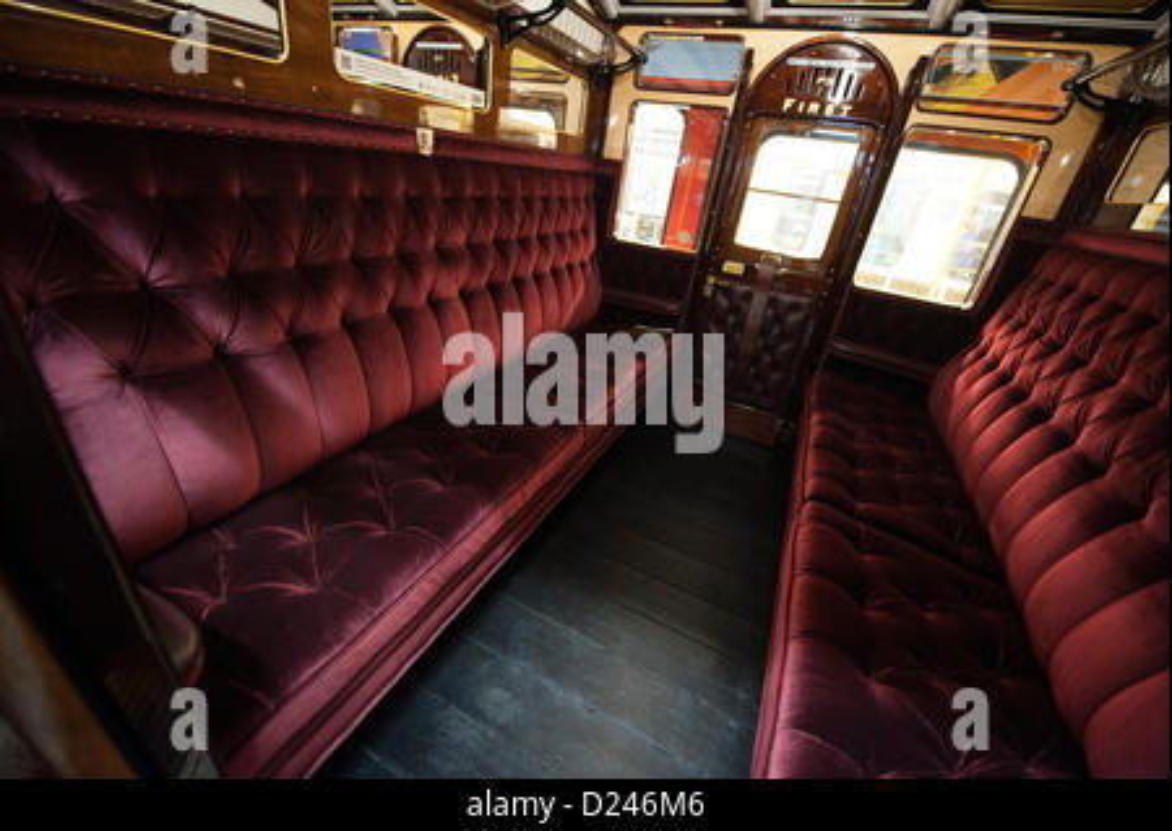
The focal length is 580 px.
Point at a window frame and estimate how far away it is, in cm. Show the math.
Position in the image: (1001, 225)
Edge pixels: (910, 300), (1017, 134)
Size in the image = sqrt((1017 - 910)^2 + (300 - 134)^2) = 197 px
True size ≈ 82.6 cm
Depth = focal length * true size / size in the image = 580 * 82.6 / 197 = 243.2 cm
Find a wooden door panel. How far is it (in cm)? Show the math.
Position in the image: (782, 282)
Edge pixels: (746, 405), (837, 37)
Size in the image = sqrt((837 - 746)^2 + (405 - 37)^2) = 379 px
True size ≈ 189.1 cm
Depth = focal length * true size / size in the image = 580 * 189.1 / 379 = 289.4 cm
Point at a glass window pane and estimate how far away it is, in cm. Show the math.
Position in the image: (938, 222)
Edge pixels: (886, 290), (993, 154)
Size in the image = sqrt((993 - 886)^2 + (290 - 154)^2) = 173 px
True size ≈ 85.3 cm
Depth = focal length * true size / size in the image = 580 * 85.3 / 173 = 286.0 cm
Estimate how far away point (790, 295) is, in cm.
294.6
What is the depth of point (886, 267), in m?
2.944
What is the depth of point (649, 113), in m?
2.998
